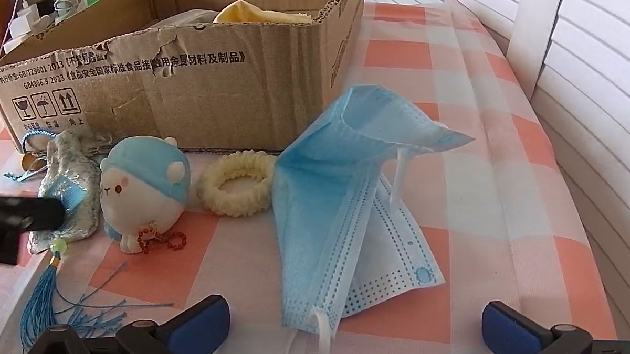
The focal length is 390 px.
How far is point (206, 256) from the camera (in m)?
0.171
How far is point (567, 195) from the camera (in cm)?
20.7
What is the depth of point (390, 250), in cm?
15.7
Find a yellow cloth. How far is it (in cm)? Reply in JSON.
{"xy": [240, 12], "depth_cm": 27.3}
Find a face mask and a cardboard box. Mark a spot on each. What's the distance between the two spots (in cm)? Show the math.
Face mask: pixel (354, 249), depth ≈ 14.8 cm
Cardboard box: pixel (208, 85), depth ≈ 18.2 cm
Offset across the image ≈ 10.8 cm
Depth offset = 18.2 - 14.8 = 3.4 cm
Straight-line distance = √(offset across the image² + depth offset²) = √(10.8² + 3.4²) = 11.3 cm
